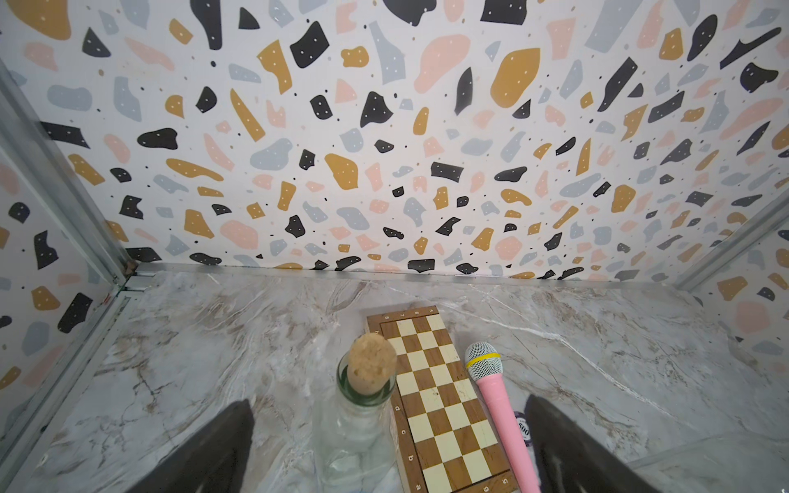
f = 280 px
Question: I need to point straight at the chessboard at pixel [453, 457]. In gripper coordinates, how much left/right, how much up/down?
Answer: Right: 7.4 cm and down: 24.9 cm

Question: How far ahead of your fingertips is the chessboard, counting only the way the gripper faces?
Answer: 12.3 cm

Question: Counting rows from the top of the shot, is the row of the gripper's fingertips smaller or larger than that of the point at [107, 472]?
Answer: Smaller

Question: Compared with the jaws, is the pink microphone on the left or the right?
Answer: Right

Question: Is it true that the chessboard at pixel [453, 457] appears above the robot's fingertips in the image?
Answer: No

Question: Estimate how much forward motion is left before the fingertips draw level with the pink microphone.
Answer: 22.2 cm

